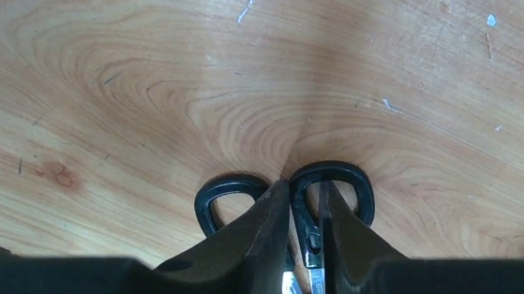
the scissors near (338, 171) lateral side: right
